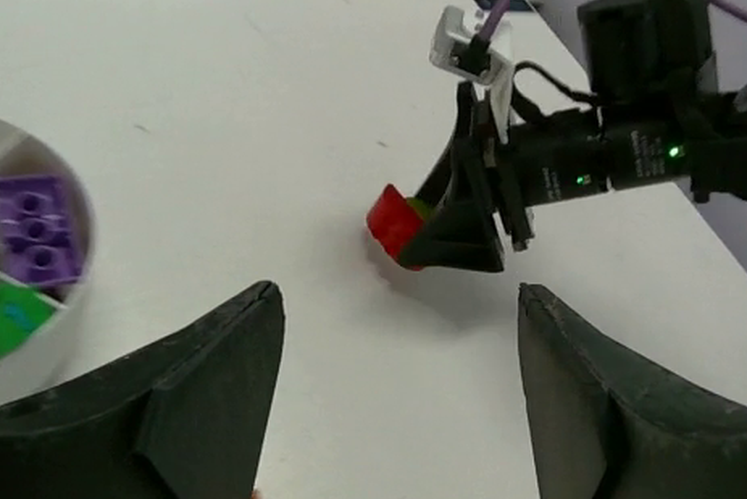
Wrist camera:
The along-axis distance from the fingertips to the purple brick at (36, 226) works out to 11.3 centimeters.
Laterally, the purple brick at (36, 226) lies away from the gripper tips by 18.5 centimeters to the left.
